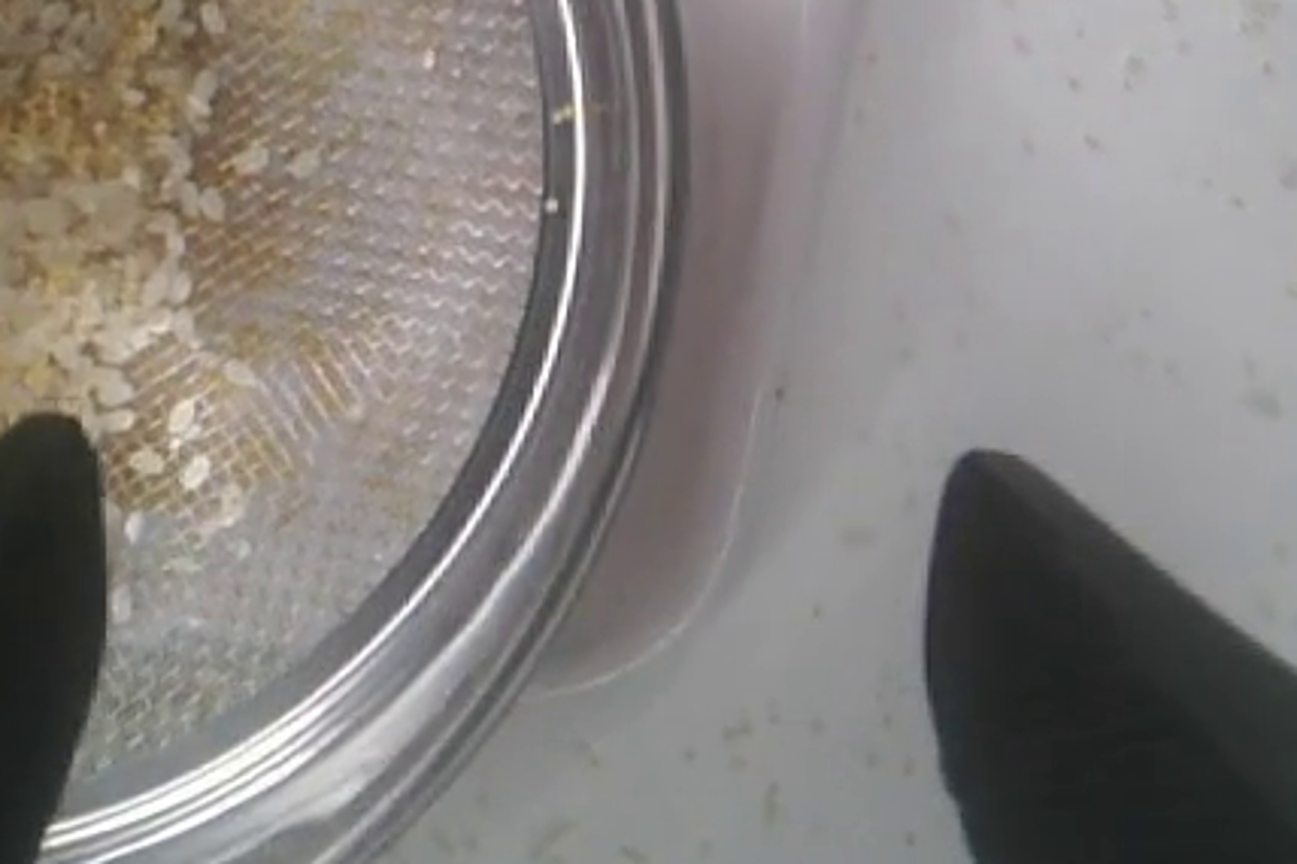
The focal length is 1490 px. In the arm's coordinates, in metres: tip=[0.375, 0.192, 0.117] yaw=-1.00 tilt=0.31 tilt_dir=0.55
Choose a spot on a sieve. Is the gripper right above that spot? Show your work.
Sieve: pixel (437, 292)
Where the gripper would land: (517, 396)
Offset right in the image ≈ -0.012 m
Offset up in the image ≈ 0.014 m
Image right, in the arm's axes = (cos(yaw), sin(yaw)) = (cos(-1.00), sin(-1.00)) = (0.540, -0.841)
Image up, in the arm's axes = (-sin(yaw), cos(yaw)) = (0.841, 0.540)
Move = offset right × image right + offset up × image up = -0.012 × (0.540, -0.841) + 0.014 × (0.841, 0.540) = (0.005, 0.018) m
New position = tip + move = (0.375, 0.192) + (0.005, 0.018) = (0.380, 0.210) m
Length of the move = √(0.005² + 0.018²) = 0.019 m
Lined up (within 0.02 m)? 0.019 < 0.02, so yes
